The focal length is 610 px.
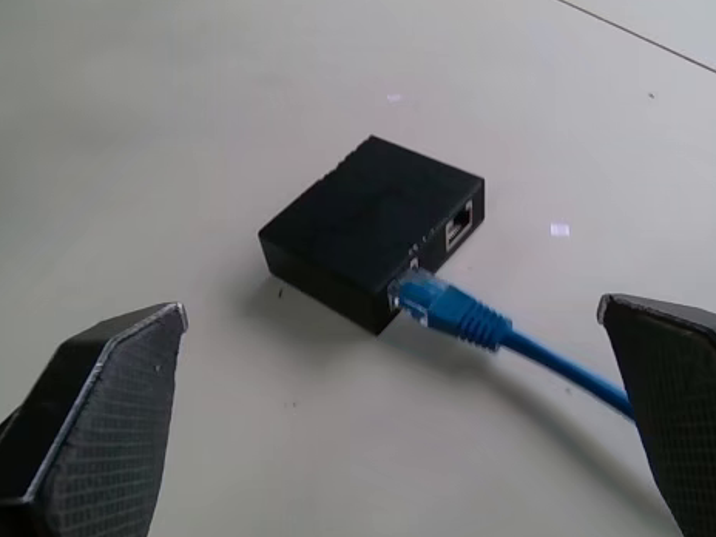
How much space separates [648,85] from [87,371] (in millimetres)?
241

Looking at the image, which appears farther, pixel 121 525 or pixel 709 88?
pixel 709 88

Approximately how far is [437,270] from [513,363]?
4.1 centimetres

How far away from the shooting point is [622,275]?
183mm

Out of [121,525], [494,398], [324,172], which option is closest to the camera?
[121,525]

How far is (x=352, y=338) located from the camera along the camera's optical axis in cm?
18.2

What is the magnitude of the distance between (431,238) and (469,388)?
0.045m

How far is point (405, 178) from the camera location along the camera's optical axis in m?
0.198

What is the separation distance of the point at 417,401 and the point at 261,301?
61mm

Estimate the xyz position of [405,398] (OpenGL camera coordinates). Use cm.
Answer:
(1.3, -3.6, -16.6)

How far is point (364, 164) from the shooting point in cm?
20.5

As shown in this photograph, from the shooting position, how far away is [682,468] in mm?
77

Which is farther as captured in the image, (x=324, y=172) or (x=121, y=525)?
(x=324, y=172)

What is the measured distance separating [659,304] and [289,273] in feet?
0.395

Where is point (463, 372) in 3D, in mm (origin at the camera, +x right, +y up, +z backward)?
(29, -29, -169)

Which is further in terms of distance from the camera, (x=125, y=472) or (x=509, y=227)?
(x=509, y=227)

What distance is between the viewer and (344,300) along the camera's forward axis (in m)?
0.180

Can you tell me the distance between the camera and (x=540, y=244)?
7.72 inches

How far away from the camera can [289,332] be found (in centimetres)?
18.6

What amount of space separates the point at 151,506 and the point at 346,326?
0.109 meters

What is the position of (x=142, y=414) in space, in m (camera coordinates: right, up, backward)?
(-0.028, -0.019, -0.079)

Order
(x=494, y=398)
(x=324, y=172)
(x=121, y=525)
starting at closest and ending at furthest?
1. (x=121, y=525)
2. (x=494, y=398)
3. (x=324, y=172)

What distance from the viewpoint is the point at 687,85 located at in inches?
9.44
